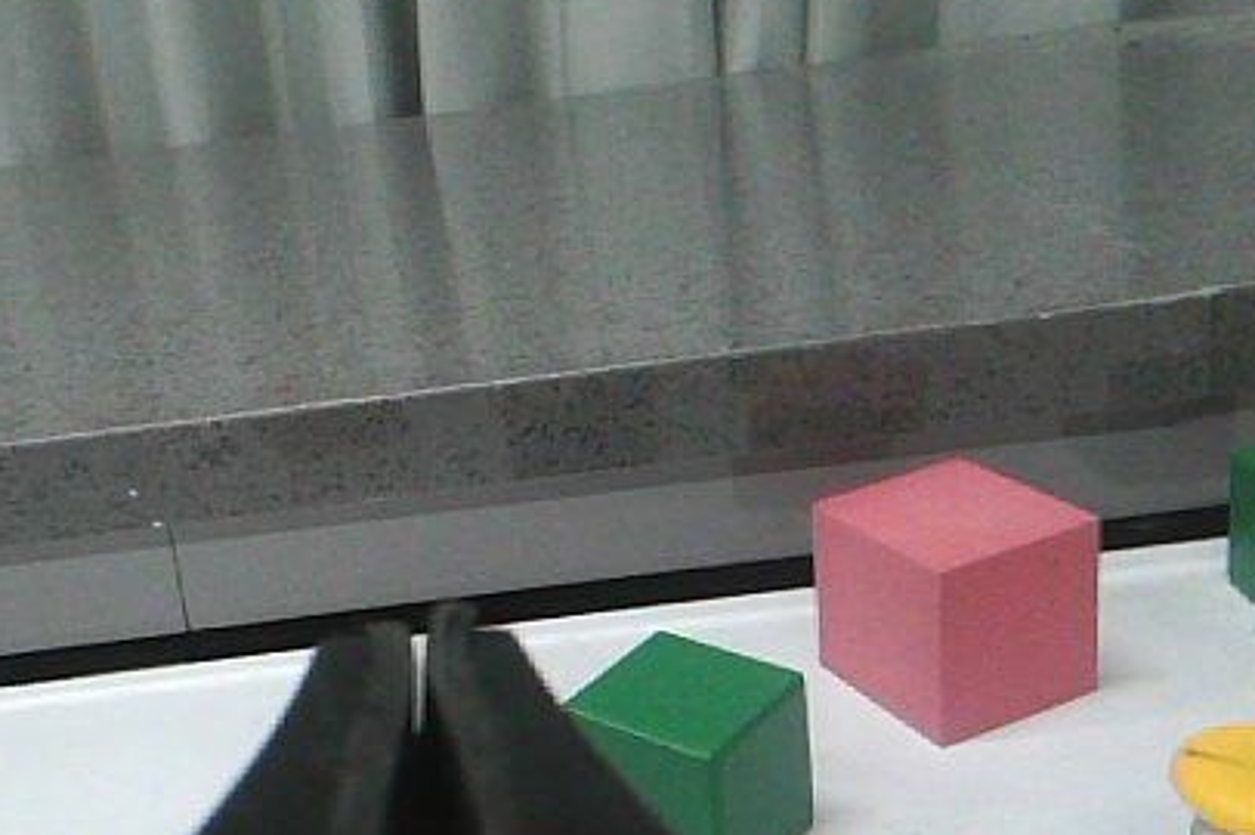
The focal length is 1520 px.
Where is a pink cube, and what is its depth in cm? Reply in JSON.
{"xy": [956, 573], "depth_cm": 43.8}
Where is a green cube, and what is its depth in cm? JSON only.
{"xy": [703, 728], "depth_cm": 39.4}
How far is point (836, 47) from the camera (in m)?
1.094
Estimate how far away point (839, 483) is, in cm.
54.5
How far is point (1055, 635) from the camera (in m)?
0.456
